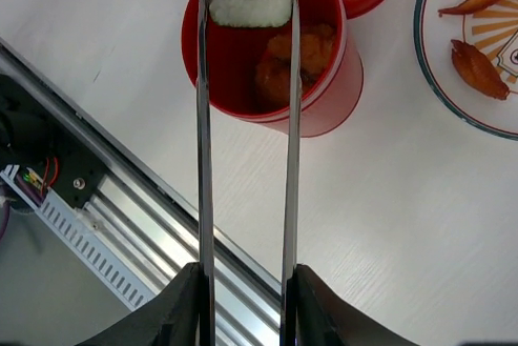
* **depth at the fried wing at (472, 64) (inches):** 13
